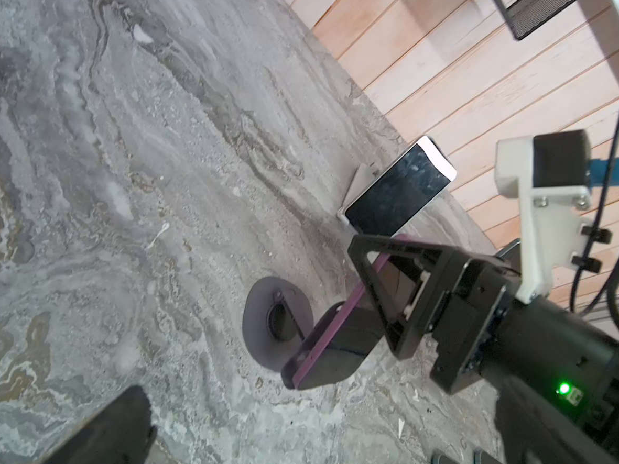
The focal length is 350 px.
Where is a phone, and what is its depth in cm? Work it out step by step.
Location: (418, 176)
Edges: (357, 231), (442, 153)
Apparent size = sqrt((442 - 357)^2 + (231 - 153)^2) = 115 px
Actual size ≈ 14.4 cm
Depth = focal length * actual size / apparent size = 350 * 14.4 / 115 = 43.8 cm
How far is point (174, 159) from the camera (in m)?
0.336
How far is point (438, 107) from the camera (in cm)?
66.6
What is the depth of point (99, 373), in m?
0.234
